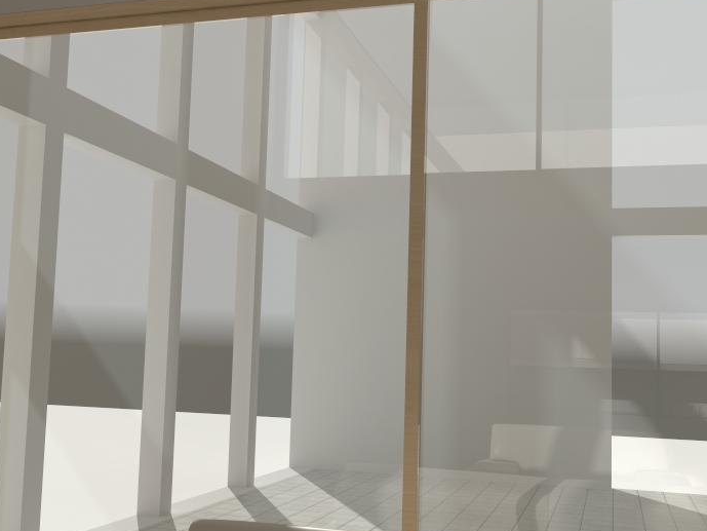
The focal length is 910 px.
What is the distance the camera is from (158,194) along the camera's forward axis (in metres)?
3.54

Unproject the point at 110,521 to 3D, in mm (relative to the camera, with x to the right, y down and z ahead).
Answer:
(-932, 979, 3454)

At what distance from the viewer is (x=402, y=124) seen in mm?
3304

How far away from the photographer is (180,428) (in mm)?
3417

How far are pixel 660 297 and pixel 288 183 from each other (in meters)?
1.37

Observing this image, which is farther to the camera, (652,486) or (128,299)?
(128,299)

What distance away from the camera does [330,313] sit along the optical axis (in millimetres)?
3303

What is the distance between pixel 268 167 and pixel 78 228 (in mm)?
838

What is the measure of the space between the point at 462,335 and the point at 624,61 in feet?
3.51

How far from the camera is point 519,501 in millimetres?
3033

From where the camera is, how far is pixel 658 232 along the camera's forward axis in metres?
3.00

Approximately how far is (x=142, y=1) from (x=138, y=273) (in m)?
1.09

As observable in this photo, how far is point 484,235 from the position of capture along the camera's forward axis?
3.16 m

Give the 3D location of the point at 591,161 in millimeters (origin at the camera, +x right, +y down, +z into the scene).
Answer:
(798, -348, 3084)

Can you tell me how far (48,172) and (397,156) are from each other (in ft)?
4.80

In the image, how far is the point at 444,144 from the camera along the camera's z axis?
323cm

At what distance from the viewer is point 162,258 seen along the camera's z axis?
3510 mm

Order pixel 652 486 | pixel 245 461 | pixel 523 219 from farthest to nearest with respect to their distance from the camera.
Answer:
pixel 245 461, pixel 523 219, pixel 652 486

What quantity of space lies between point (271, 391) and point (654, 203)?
1482 millimetres

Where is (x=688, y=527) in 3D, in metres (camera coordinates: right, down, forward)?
(1.05, 0.82, 2.89)

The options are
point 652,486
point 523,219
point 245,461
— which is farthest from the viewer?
point 245,461
